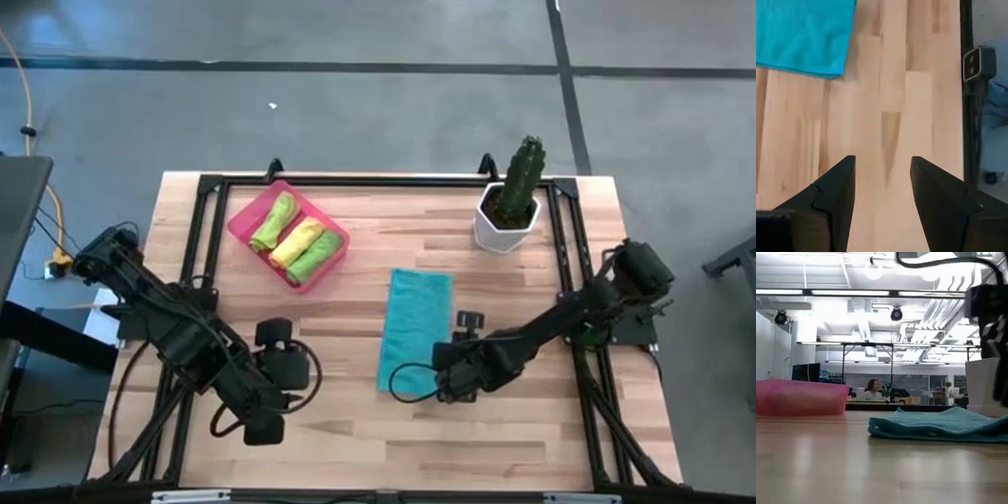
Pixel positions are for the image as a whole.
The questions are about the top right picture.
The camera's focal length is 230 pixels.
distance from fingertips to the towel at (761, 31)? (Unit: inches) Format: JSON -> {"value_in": 14}
